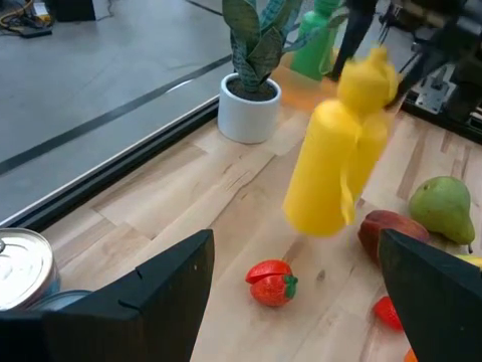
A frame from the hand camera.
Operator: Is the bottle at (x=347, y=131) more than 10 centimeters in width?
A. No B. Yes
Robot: A
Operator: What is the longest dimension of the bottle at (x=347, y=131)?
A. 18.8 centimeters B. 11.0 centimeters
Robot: A
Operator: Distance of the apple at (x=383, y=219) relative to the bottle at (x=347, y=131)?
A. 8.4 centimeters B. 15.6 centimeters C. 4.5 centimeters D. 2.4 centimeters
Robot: B
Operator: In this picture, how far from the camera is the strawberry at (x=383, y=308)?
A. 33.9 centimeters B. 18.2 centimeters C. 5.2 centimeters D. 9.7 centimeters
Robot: A
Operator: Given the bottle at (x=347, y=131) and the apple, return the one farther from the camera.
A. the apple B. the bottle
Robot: A
